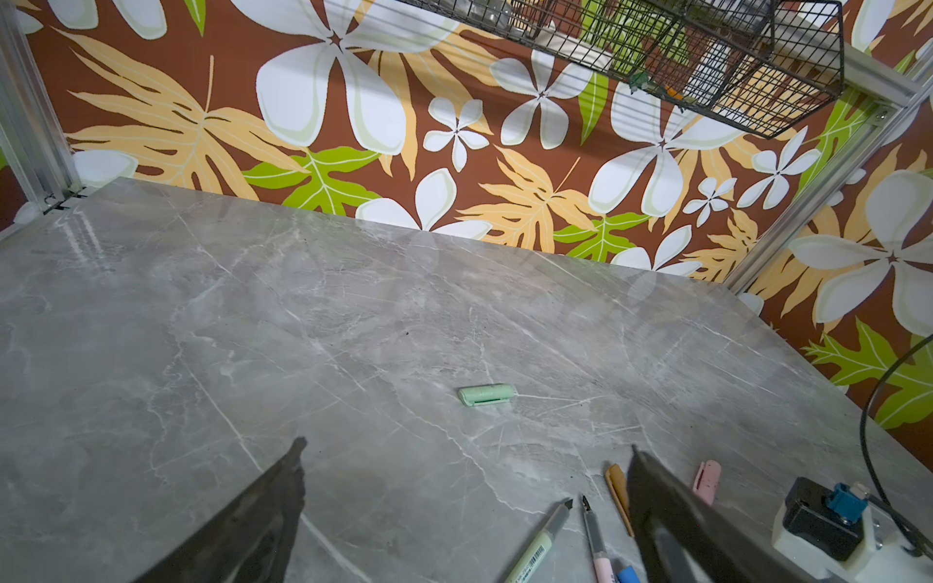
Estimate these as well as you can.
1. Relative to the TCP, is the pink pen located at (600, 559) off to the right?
Yes
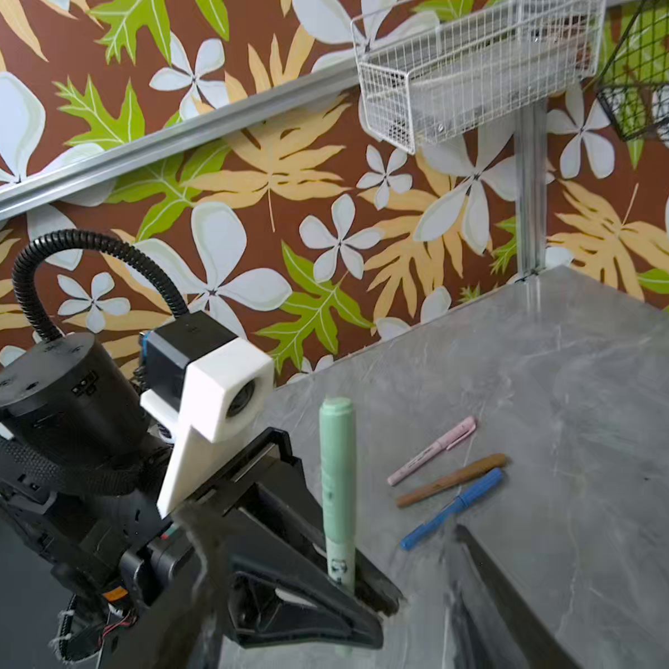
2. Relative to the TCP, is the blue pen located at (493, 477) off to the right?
Yes
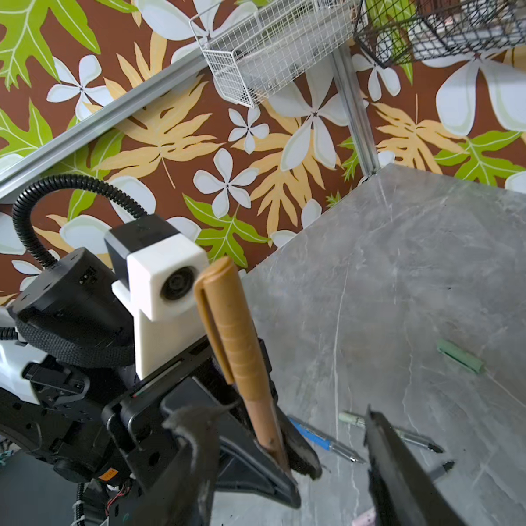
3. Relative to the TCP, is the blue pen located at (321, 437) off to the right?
Yes
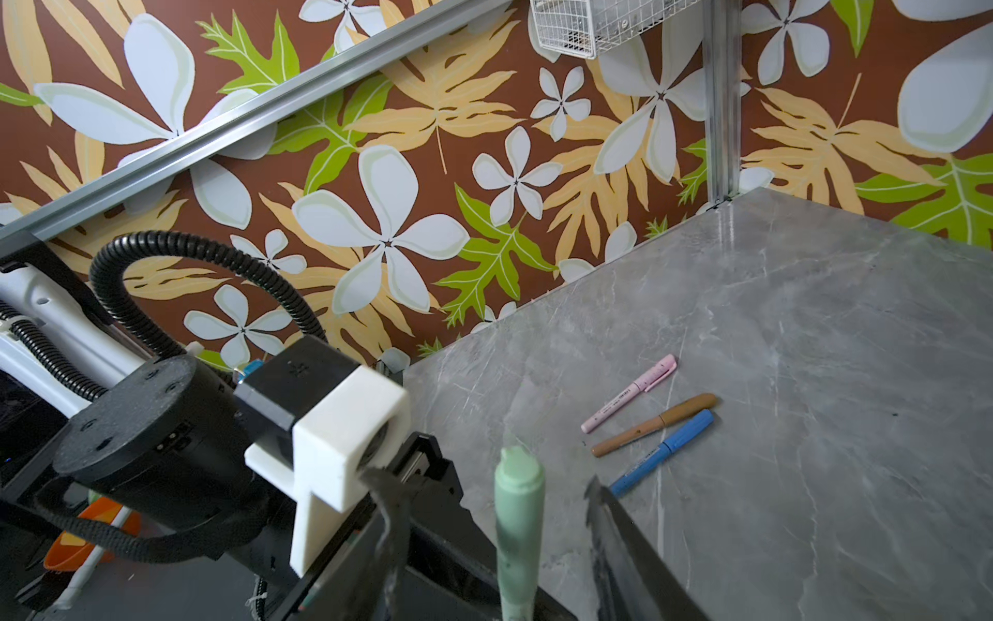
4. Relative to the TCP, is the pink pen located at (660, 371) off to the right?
Yes
